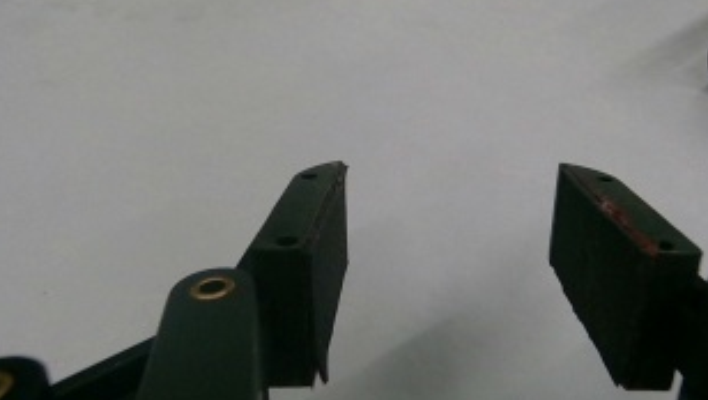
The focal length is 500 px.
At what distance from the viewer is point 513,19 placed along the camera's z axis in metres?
0.22

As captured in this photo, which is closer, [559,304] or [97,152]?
[559,304]

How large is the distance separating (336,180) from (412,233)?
5.8cm

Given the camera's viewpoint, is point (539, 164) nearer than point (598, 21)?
Yes

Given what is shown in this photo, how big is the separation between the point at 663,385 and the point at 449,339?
0.06 m

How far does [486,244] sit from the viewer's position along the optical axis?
14.3cm

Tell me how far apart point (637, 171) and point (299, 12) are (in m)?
0.17

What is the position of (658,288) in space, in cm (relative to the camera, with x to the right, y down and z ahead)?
(4.3, 1.3, 6.7)

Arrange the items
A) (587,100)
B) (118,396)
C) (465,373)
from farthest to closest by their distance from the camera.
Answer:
(587,100)
(465,373)
(118,396)

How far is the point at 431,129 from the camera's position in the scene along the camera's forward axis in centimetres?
17.7

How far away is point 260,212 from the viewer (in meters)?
0.16

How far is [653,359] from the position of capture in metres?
0.07

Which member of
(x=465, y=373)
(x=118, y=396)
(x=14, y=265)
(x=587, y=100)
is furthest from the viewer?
(x=587, y=100)

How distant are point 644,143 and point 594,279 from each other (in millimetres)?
107

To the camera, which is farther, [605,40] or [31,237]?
[605,40]

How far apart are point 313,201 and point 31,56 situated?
0.671 feet

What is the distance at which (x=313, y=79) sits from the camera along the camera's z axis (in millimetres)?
202

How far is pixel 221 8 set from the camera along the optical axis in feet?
0.81

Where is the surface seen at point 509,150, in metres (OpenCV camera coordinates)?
(0.054, -0.017, 0.168)

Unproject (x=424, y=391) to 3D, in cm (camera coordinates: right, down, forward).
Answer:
(1.7, 4.5, 11.8)

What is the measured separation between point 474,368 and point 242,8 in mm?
202

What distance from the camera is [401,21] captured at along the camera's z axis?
0.23 metres

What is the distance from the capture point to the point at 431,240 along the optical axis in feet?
0.48
